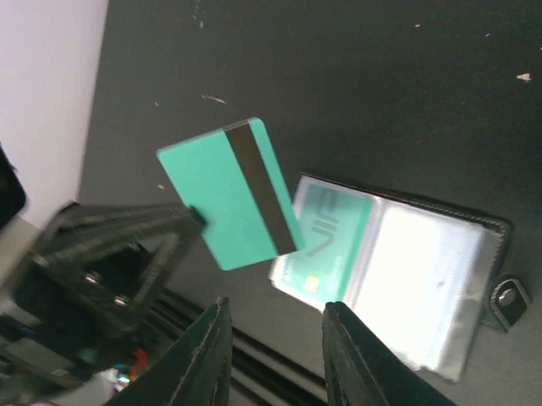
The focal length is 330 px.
If the picture were rotated 90 degrees to the right, would the teal VIP card at [224, 173] sit below or above the teal credit card at [334, 215]? Above.
If this image were shown on a transparent display and viewed from its back, is the teal credit card at [334, 215] to the left or right of the teal VIP card at [224, 173]? Left.
